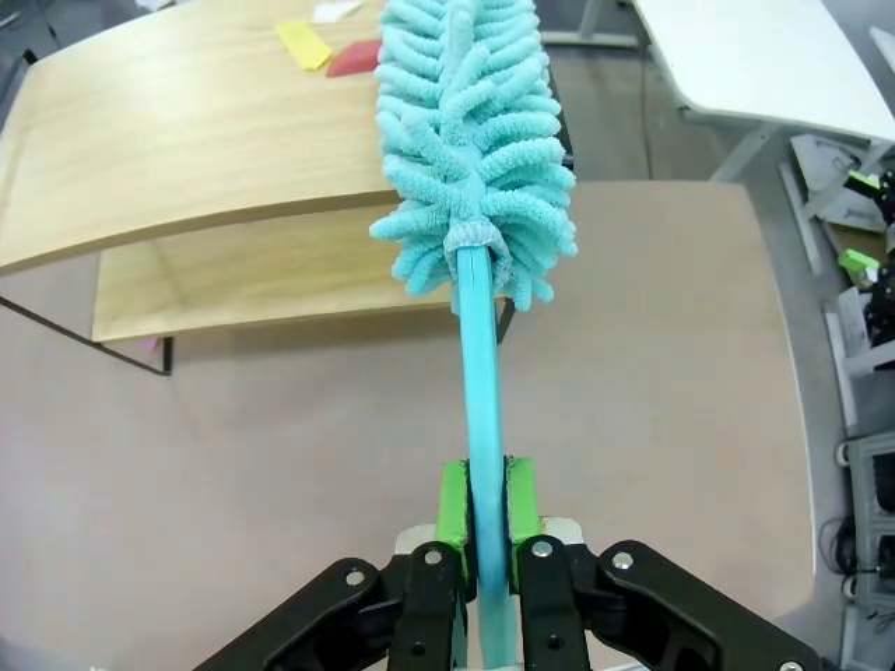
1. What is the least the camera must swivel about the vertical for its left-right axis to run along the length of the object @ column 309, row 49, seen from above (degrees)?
57
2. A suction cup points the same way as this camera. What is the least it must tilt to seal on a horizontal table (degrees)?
14
